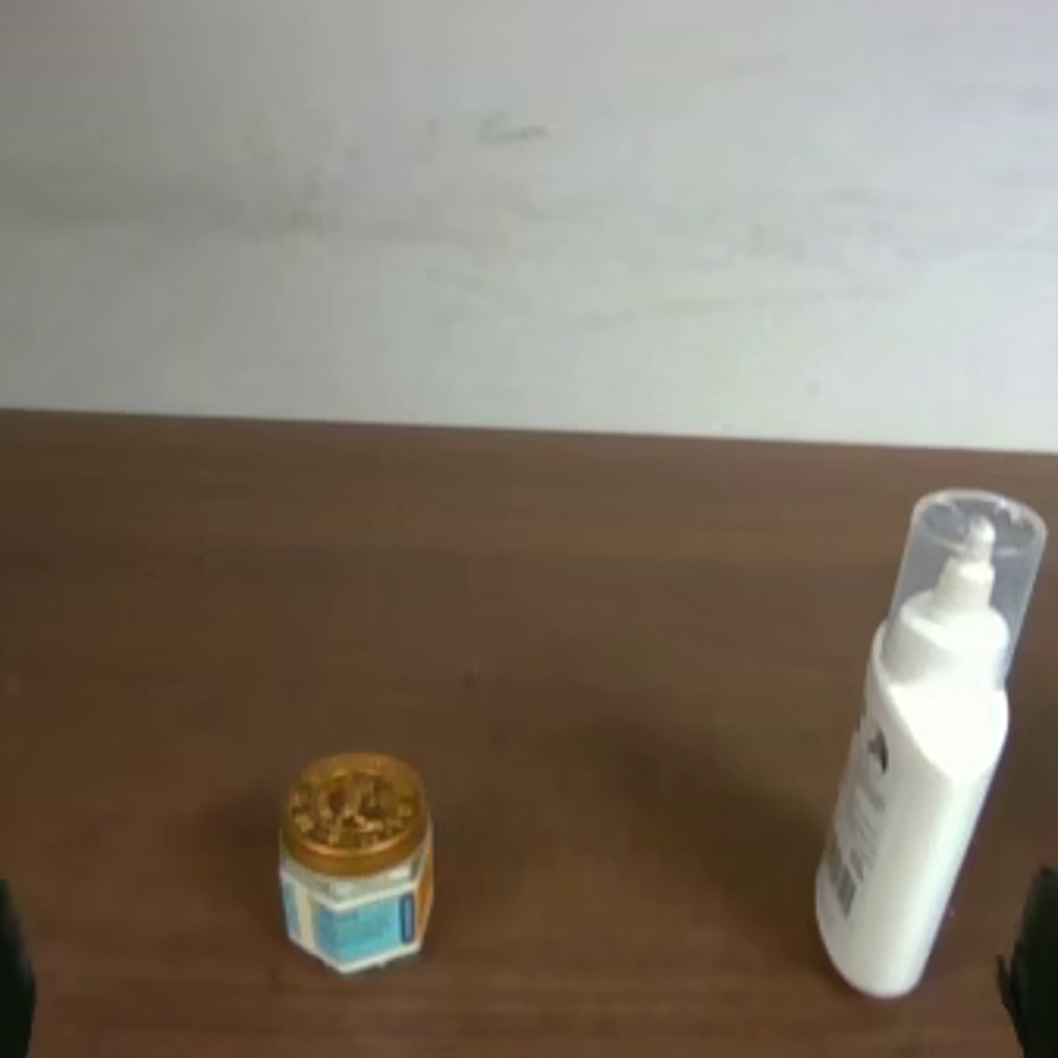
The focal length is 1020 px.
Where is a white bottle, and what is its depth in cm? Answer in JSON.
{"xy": [937, 701], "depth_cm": 23.9}
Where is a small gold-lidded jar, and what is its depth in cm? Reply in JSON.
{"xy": [356, 880], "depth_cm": 26.6}
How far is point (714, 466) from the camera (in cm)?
60.1
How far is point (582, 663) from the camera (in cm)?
42.3
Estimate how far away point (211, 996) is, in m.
0.28
